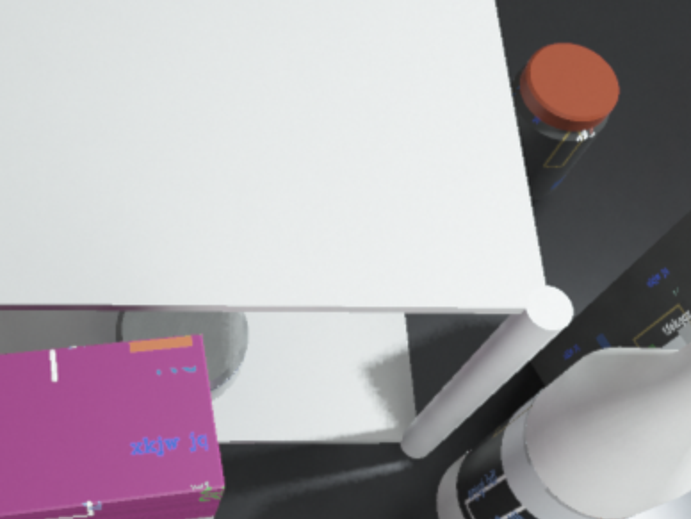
Give the depth of the spot at pixel x=246, y=225 relative to the camera.
a. 42.1 centimeters b. 20.9 centimeters c. 84.7 centimeters
a
Give me the depth of the spot at pixel x=690, y=318.
a. 51.4 centimeters b. 84.4 centimeters c. 138.6 centimeters
a
Is the spot at pixel x=422, y=120 nearer than 60 centimeters to the camera or not?
a. No b. Yes
b
i need the depth for the spot at pixel x=40, y=441
a. 20.6 centimeters b. 29.4 centimeters c. 41.8 centimeters
b
is the camera less than 85 centimeters away from the spot at pixel x=227, y=77
a. Yes b. No
a
